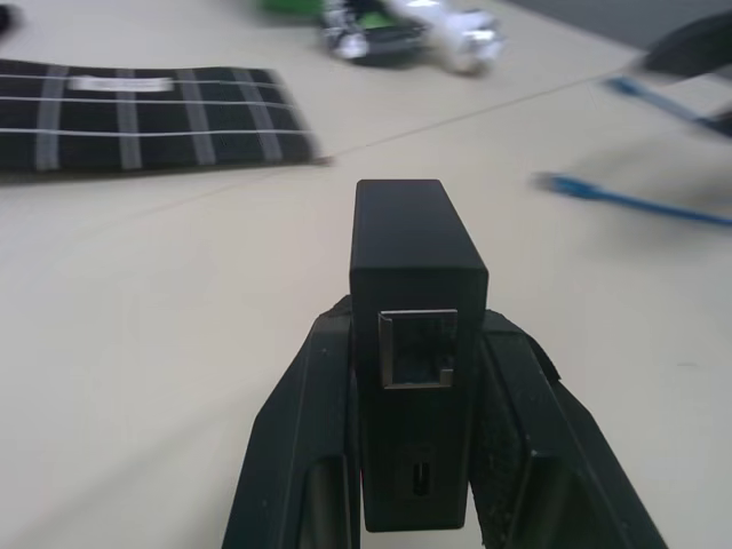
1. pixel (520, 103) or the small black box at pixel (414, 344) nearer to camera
small black box at pixel (414, 344)
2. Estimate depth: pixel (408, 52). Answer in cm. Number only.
46.2
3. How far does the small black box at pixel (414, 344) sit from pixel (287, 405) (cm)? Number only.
2.1
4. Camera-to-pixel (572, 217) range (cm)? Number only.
27.8
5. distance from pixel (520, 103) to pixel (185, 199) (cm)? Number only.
30.4
